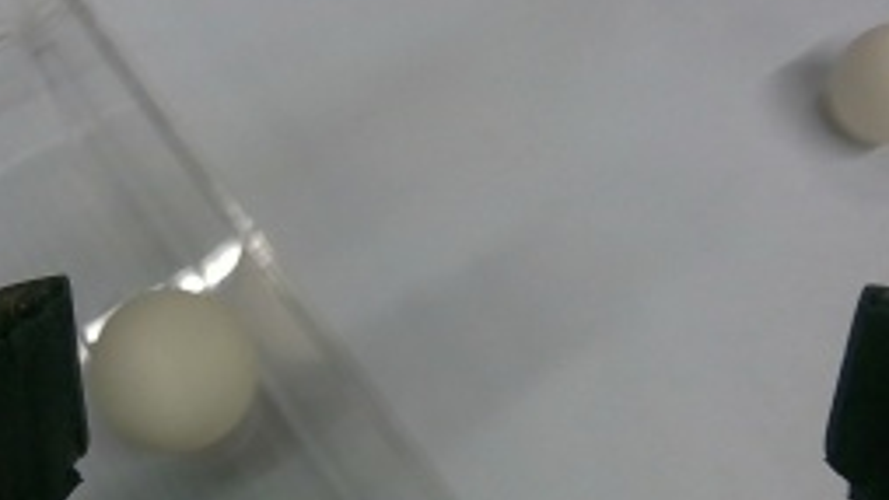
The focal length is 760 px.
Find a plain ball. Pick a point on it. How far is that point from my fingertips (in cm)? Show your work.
Where the fingertips would meet: pixel (454, 324), depth ~ 11.2 cm
Plain ball: pixel (173, 368), depth ~ 16.7 cm
Ahead = object depth - fingertip depth = 16.7 - 11.2 = 5.5 cm
Right of the fingertips ~ -5.7 cm
Down from the fingertips ~ 1.3 cm
Straight-line distance = sqrt(ahead**2 + right**2 + down**2) = sqrt(5.5**2 + (-5.7)**2 + 1.3**2) = 8.0 cm
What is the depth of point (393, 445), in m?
0.209
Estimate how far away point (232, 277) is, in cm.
21.9
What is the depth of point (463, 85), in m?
0.250
